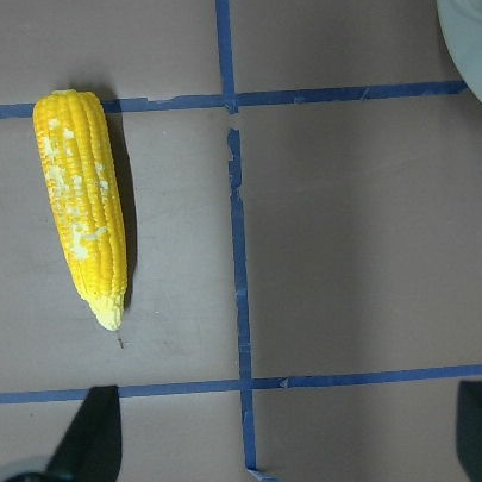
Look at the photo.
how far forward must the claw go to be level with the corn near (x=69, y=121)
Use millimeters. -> Something like 225 mm.
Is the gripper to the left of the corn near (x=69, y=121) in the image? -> no
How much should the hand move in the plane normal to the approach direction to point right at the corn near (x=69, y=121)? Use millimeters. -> Move 131 mm to the left and 85 mm up.
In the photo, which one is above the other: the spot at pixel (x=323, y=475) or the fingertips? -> The fingertips appear above the spot at pixel (x=323, y=475) in the photo.
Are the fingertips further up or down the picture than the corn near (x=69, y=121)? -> The fingertips are further down in the picture.
